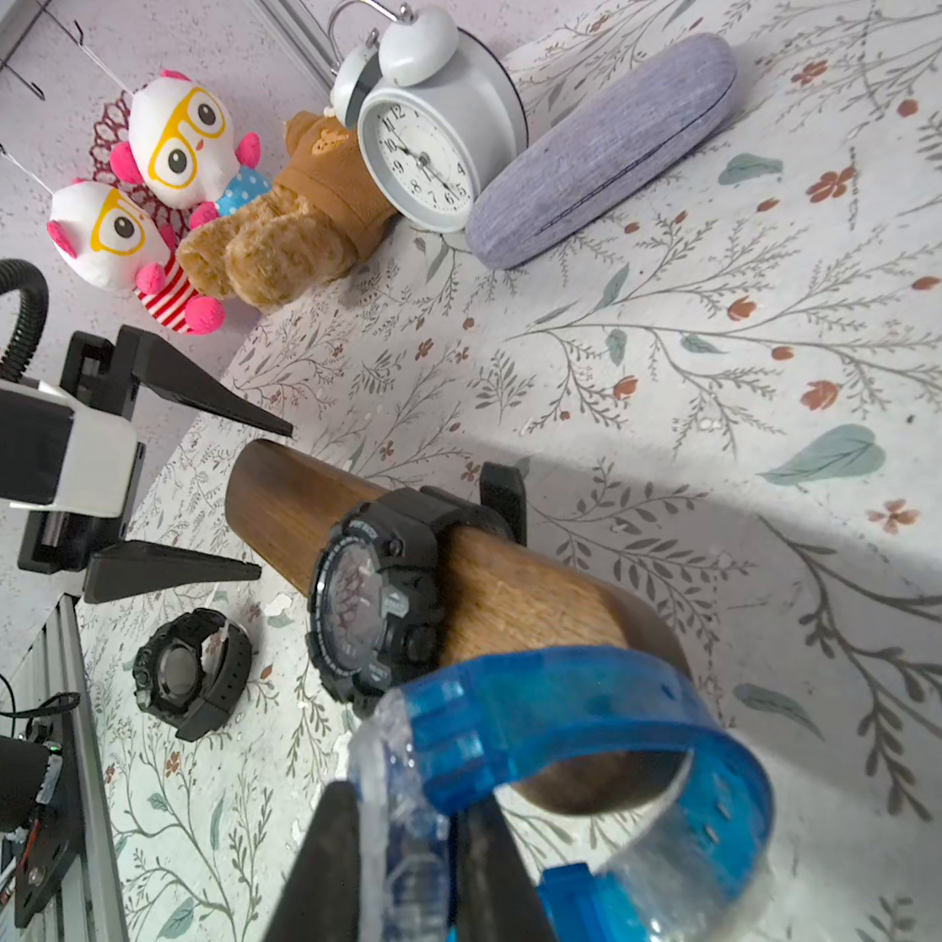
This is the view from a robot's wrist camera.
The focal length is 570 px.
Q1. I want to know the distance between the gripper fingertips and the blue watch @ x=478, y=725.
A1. approx 24 millimeters

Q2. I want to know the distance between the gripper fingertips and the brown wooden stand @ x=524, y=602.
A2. approx 58 millimeters

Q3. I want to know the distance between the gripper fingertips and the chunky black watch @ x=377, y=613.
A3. approx 63 millimeters

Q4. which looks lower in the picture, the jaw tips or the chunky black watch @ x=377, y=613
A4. the jaw tips

